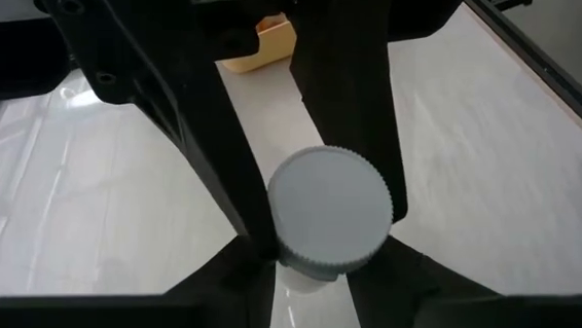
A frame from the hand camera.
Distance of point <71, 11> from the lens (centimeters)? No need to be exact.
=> 8
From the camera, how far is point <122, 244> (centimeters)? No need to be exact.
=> 33
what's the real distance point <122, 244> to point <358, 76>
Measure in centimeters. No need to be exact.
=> 32
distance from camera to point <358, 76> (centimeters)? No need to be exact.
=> 10
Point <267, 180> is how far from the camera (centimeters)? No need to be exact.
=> 33
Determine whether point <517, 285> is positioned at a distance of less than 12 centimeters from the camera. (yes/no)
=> no
